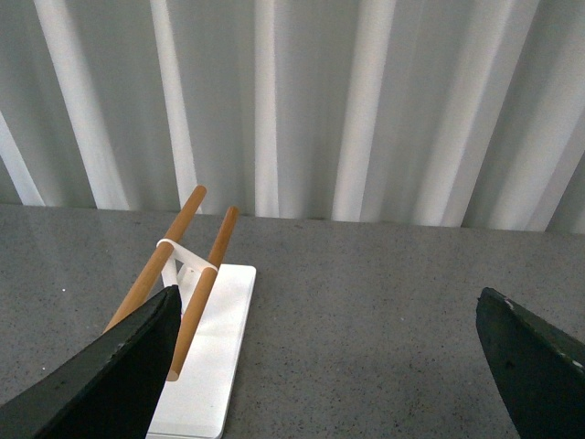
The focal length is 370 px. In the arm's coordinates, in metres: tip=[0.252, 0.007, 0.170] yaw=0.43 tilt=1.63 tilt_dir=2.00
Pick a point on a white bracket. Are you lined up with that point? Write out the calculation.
White bracket: pixel (188, 261)
Spot straight below the gripper: below the picture
Error right in the picture ≈ -0.108 m
Error up in the picture ≈ 0.231 m
Picture right, in the arm's axes = (cos(yaw), sin(yaw)) = (cos(0.43), sin(0.43)) = (0.909, 0.417)
Picture up, in the arm's axes = (-sin(yaw), cos(yaw)) = (-0.417, 0.909)
Move = error right × picture right + error up × picture up = -0.108 × (0.909, 0.417) + 0.231 × (-0.417, 0.909) = (-0.194, 0.165) m
Target = tip + move = (0.252, 0.007) + (-0.194, 0.165) = (0.058, 0.172) m
Distance to move = √((-0.194)² + 0.165²) = 0.255 m
Lined up (within 0.02 m)? 0.255 ≥ 0.02, so no
